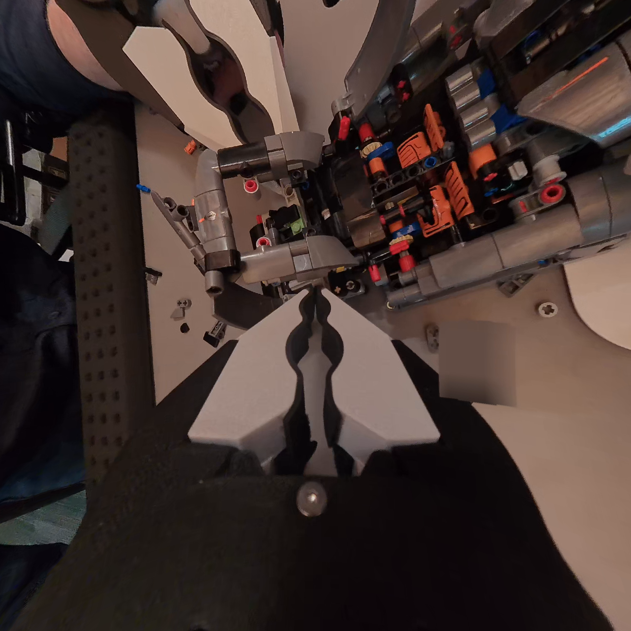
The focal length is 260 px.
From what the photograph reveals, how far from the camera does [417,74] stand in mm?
118

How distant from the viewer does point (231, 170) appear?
129 millimetres

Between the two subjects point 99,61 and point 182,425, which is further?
point 99,61

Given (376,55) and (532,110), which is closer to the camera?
(532,110)

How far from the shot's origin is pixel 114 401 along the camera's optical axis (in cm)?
25.8

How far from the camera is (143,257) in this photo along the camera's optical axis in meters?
0.279

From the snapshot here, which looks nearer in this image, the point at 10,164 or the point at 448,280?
the point at 448,280

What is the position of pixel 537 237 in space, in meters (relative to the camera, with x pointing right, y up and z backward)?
(0.083, 0.029, -0.099)

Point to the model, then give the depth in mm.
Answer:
[461,191], 114 mm

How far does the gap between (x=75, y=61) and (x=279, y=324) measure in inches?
12.73

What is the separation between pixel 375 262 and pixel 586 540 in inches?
6.52

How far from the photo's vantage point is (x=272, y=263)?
12.3 centimetres

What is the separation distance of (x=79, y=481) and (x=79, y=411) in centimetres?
19.2

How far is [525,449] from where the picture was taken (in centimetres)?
13.7

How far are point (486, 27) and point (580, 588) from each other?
0.498 feet

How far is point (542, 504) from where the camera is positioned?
133 millimetres

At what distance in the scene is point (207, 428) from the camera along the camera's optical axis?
0.065 metres

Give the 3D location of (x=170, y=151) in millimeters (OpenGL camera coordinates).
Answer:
(-147, 166, -268)

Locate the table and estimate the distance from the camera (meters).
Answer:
(565, 467), 0.129 meters
